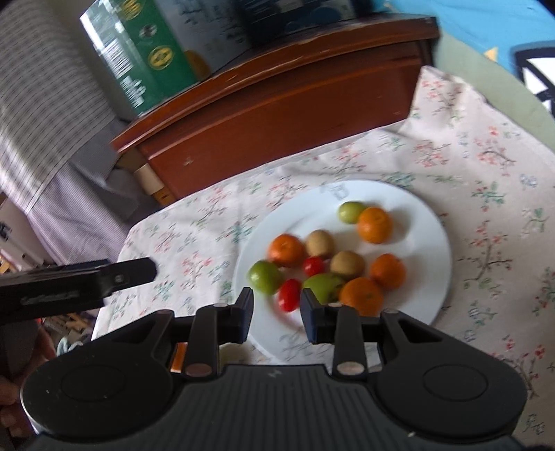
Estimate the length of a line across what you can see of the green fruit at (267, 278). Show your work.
Real span ≈ 3.1 cm
Edge pixels: (251, 267), (279, 286)
Apparent span = √((279 - 251)² + (286 - 267)²) = 34 px
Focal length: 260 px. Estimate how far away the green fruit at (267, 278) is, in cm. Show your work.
Depth = focal length × real span / apparent span = 260 × 3.1 / 34 = 23.7 cm
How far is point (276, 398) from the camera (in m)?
0.048
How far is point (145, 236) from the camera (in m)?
0.417
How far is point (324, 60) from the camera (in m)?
0.255
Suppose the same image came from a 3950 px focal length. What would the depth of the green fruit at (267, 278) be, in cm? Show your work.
Depth = focal length × real span / apparent span = 3950 × 3.1 / 34 = 360.1 cm
